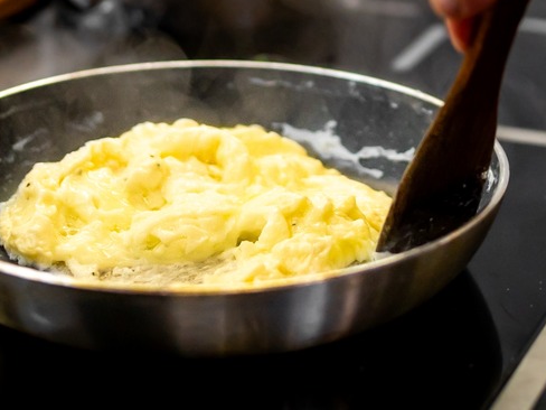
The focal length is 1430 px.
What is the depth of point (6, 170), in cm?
63.9
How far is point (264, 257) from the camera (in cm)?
54.8
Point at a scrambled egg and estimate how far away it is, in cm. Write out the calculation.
Pixel: (191, 210)
Edge pixels: (0, 210), (386, 210)
Span in pixels = 386 - 0 = 386 px
True span: about 15.7 cm
Depth = focal length * true span / span in pixels = 1430 * 15.7 / 386 = 58.2 cm
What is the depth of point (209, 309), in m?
0.482
